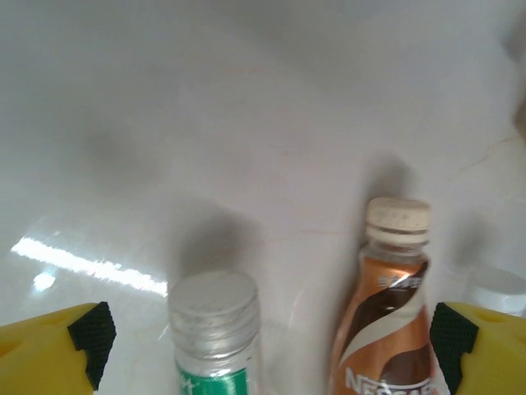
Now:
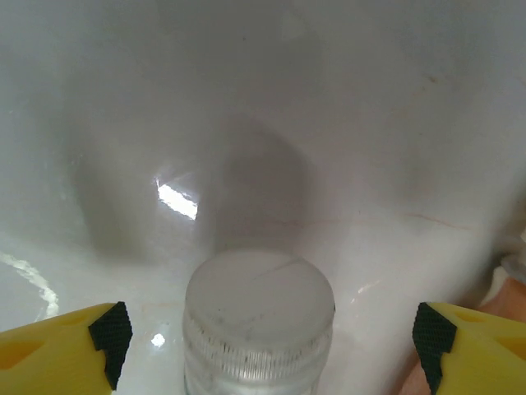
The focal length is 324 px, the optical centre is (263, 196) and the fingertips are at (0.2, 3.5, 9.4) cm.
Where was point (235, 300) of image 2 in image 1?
[199, 297]
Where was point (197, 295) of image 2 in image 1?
[176, 300]
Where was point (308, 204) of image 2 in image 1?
[235, 237]
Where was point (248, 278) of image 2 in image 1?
[204, 284]
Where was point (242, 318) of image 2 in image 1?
[204, 304]
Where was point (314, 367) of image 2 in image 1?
[250, 326]
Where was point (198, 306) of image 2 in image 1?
[177, 304]
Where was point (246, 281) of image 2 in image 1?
[204, 286]
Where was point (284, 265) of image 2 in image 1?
[225, 275]
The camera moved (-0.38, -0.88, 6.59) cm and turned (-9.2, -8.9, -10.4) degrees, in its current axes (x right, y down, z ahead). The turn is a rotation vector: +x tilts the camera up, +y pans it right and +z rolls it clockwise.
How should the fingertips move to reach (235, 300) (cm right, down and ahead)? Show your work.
In image 1: (199, 297)
Lens distortion: small
Without the rotation = (199, 297) rotated by (9.2, 8.9, 10.4) degrees = (240, 233)
Parallax in y = 233 - 300 = -67 px
Pixels from centre = 233 - 196 = 37 px
Depth = (focal length * move down - pixels from centre * move ahead) / parallax = (324 * (-0.88) - 37 * 6.59) / (-67) = (-285.12 - 243.83) / (-67) = -528.95 / (-67) = 7.9 cm
Right of the camera = (x - centre x) * depth / focal length = (235 - 263) * 7.9 / 324 = -0.7 cm
Down from the camera = (y - centre y) * depth / focal length = (300 - 196) * 7.9 / 324 = 2.5 cm
Offset = (right, down, depth) - fingertips = (-0.7, 2.5, 7.9) - (0.2, 3.5, 9.4) = (-0.9, -1.0, -1.5) cm
Is that point where the fingertips would close? maybe
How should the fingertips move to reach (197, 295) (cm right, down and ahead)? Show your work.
In image 1: (176, 300)
Lens distortion: small
Without the rotation = (176, 300) rotated by (9.2, 8.9, 10.4) degrees = (218, 231)
Parallax in y = 231 - 295 = -64 px
Pixels from centre = 231 - 196 = 35 px
Depth = (focal length * move down - pixels from centre * move ahead) / parallax = (324 * (-0.88) - 35 * 6.59) / (-64) = (-285.12 - 230.65) / (-64) = -515.77 / (-64) = 8.1 cm
Right of the camera = (x - centre x) * depth / focal length = (197 - 263) * 8.1 / 324 = -1.7 cm
Down from the camera = (y - centre y) * depth / focal length = (295 - 196) * 8.1 / 324 = 2.5 cm
Offset = (right, down, depth) - fingertips = (-1.7, 2.5, 8.1) - (0.2, 3.5, 9.4) = (-1.9, -1.0, -1.3) cm
Is that point where the fingertips would close? maybe
